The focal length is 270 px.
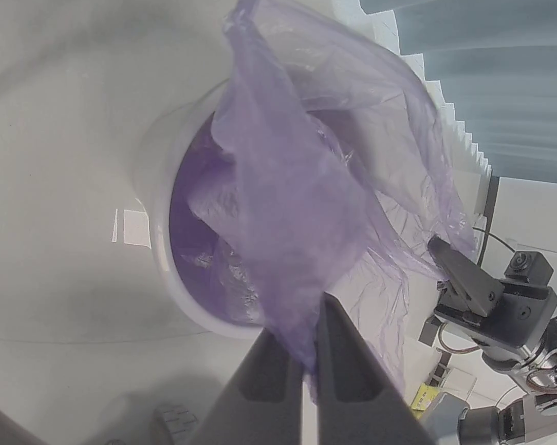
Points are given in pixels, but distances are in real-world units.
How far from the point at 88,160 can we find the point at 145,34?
0.187 meters

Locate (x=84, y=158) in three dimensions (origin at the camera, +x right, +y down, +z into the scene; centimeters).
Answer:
(-25.4, -6.9, 29.9)

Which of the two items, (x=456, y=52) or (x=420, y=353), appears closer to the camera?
(x=456, y=52)

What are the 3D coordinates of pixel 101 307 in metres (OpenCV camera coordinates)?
(-0.258, 0.134, 0.360)

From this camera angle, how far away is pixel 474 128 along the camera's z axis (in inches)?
42.10

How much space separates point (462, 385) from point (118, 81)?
9.735ft

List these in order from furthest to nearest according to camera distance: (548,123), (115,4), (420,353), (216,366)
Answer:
(420,353) > (548,123) > (216,366) > (115,4)

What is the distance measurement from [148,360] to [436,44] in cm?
92.5

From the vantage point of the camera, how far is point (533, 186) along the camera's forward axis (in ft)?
5.333

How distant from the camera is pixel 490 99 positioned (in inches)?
28.69

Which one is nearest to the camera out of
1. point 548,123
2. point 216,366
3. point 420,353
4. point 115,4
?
point 115,4

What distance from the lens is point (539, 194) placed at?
1593 millimetres

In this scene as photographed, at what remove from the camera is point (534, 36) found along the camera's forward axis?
0.322 meters

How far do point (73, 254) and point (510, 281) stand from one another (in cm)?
49.6

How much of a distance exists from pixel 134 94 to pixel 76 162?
0.119 metres

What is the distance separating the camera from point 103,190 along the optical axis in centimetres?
32.6

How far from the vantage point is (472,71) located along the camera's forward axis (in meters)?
0.591

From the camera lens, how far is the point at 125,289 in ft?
1.236

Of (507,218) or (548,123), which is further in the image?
(507,218)

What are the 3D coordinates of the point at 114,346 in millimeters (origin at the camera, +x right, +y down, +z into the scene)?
(-258, 207, 386)

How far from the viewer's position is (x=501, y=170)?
64.50 inches

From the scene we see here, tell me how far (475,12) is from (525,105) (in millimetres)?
532

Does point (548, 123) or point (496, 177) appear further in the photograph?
point (496, 177)
